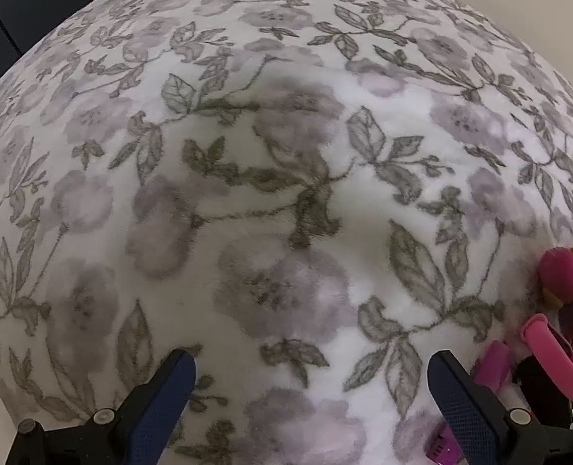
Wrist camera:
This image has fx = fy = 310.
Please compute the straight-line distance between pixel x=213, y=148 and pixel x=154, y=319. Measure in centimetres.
11cm
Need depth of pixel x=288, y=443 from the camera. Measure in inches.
5in
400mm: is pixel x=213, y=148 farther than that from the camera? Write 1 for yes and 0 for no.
0
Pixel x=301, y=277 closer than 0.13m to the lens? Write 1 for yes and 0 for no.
0
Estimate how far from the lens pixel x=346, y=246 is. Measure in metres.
0.17m
